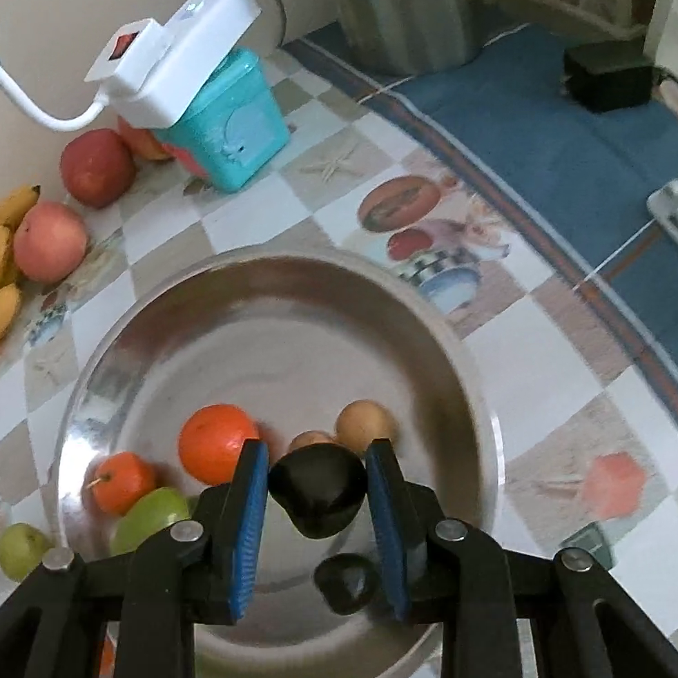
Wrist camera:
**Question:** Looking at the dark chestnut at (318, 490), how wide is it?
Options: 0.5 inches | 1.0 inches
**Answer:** 1.0 inches

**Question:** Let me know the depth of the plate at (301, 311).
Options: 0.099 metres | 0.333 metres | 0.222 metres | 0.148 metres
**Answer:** 0.222 metres

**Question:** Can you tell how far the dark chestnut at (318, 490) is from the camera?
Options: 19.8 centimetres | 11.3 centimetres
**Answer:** 11.3 centimetres

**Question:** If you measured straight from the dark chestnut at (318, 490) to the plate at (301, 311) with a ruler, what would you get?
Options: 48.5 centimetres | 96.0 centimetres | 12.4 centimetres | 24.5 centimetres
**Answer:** 12.4 centimetres

